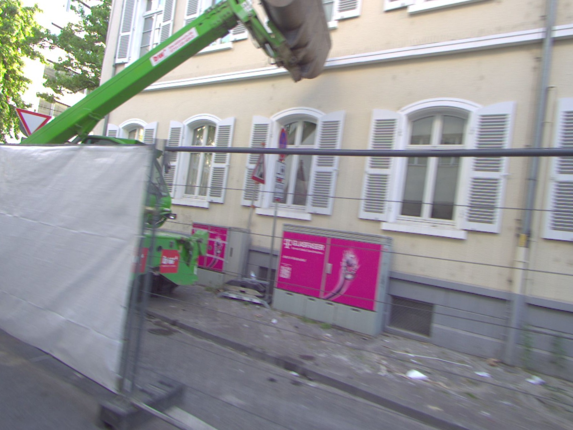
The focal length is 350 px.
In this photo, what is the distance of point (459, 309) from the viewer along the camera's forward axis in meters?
5.65

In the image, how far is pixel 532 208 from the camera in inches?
207

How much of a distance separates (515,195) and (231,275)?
5440mm

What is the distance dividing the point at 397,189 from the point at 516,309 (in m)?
2.59

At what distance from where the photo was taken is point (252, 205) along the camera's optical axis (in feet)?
23.9

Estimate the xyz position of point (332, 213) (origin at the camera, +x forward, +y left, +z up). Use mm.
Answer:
(7013, -918, 39)

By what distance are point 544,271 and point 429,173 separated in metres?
2.29

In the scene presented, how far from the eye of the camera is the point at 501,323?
17.5 ft

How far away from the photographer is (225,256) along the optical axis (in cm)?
773

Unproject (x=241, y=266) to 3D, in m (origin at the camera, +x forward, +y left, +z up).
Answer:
(7.47, 0.96, -1.05)

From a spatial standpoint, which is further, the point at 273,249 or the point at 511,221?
the point at 273,249

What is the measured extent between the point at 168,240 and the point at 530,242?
5.70 meters

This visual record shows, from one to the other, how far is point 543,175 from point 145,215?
5610 millimetres

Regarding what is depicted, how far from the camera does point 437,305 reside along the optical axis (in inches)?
228

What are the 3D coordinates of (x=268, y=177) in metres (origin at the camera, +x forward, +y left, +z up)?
(7.95, 0.41, 0.81)

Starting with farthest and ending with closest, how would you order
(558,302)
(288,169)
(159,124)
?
(159,124)
(288,169)
(558,302)

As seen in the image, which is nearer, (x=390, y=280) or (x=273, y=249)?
(x=390, y=280)

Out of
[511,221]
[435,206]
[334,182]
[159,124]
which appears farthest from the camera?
[159,124]

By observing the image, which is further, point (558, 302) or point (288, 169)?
point (288, 169)

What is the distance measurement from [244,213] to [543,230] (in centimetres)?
561

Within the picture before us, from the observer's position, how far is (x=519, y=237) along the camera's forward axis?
5.35 metres

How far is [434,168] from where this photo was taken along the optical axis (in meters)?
6.31

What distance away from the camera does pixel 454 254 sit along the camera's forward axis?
5.84 metres
